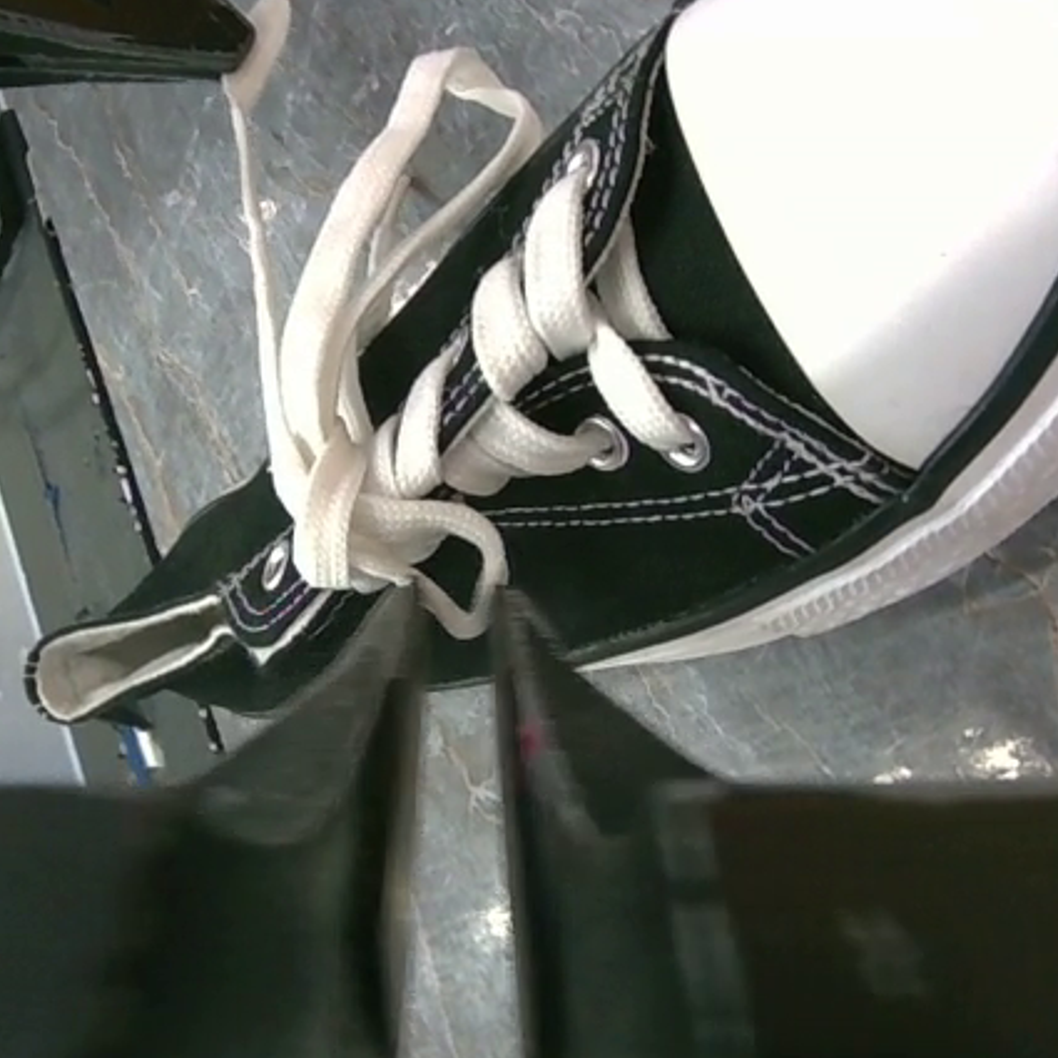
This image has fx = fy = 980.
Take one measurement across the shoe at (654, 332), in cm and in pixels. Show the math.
Physical size ~ 9.2 cm
Edges: (622, 59), (693, 655)
Size in the image = sqrt((693 - 622)**2 + (655 - 59)**2) = 600 px
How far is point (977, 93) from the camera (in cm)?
10.1
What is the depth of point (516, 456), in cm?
14.8
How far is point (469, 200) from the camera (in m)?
0.168
